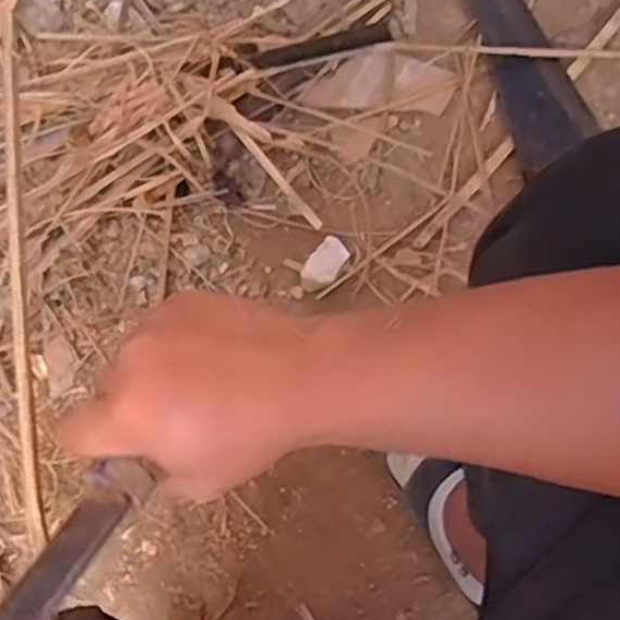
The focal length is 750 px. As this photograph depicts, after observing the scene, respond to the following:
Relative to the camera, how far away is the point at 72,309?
81.2 centimetres

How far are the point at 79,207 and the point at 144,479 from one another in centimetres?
50.3

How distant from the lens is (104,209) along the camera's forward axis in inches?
30.66

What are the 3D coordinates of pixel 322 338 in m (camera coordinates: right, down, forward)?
(0.006, 0.013, 0.329)

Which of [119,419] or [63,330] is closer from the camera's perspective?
[119,419]

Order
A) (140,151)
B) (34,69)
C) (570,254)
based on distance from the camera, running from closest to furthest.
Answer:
(570,254)
(140,151)
(34,69)

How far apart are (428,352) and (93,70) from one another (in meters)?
0.658

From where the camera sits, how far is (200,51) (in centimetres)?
80.1

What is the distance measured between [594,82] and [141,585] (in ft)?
2.449

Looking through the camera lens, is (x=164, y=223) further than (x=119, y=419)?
Yes

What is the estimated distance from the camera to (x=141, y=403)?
1.081 ft

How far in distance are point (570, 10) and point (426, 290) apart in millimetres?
408

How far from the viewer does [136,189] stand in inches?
31.75

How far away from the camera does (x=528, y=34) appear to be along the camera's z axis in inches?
35.17

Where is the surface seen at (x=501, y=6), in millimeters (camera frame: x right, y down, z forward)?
(231, -367, 911)

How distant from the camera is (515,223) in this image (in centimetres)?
39.8

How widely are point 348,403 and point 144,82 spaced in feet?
1.897

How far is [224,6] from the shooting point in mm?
919

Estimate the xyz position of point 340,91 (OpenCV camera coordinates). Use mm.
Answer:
(35, -259, 888)

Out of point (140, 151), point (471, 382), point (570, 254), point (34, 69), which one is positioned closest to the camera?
point (471, 382)

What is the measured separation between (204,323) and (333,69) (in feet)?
2.017

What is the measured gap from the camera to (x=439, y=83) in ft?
2.890

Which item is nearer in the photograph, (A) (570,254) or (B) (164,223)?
(A) (570,254)
